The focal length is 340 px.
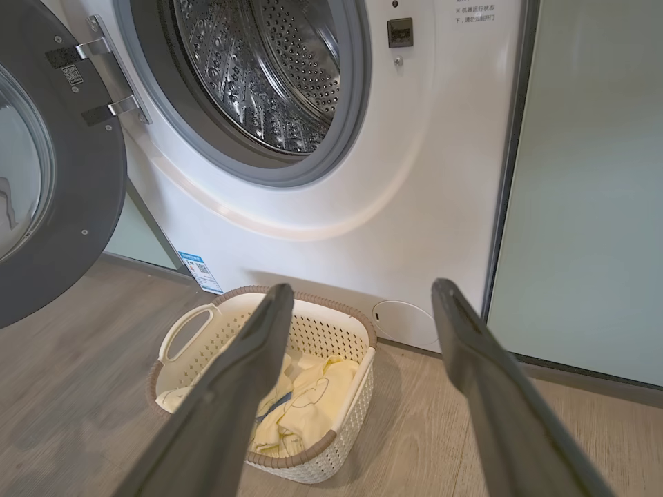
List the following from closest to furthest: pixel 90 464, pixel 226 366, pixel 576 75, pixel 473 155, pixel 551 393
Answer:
pixel 226 366 → pixel 576 75 → pixel 473 155 → pixel 551 393 → pixel 90 464

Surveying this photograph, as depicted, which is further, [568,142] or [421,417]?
[421,417]

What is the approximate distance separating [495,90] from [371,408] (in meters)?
0.467

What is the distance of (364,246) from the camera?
454mm

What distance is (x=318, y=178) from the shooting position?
439 mm

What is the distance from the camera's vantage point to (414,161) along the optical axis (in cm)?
33.8

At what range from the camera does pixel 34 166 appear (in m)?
0.433

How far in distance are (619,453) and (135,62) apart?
0.824m

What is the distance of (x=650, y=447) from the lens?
15.76 inches

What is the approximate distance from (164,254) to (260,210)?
0.350m

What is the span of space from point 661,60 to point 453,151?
15.9 cm

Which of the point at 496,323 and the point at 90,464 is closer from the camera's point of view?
the point at 496,323

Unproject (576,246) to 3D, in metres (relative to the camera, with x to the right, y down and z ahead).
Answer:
(0.243, -0.002, 0.313)

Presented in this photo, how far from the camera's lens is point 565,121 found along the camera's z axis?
0.251m

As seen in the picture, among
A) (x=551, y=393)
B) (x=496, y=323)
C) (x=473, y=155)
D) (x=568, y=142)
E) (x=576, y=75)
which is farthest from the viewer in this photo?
(x=551, y=393)

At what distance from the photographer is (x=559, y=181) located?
28.3cm

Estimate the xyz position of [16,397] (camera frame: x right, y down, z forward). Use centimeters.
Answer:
(-63.5, 30.2, 70.6)

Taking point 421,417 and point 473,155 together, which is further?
point 421,417

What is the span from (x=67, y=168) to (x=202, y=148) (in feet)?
0.539

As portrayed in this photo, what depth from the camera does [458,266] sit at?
1.312 ft

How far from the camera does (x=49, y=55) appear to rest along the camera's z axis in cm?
40.9

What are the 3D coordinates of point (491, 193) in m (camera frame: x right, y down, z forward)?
(0.157, -0.054, 0.320)

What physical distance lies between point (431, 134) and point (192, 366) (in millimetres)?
466
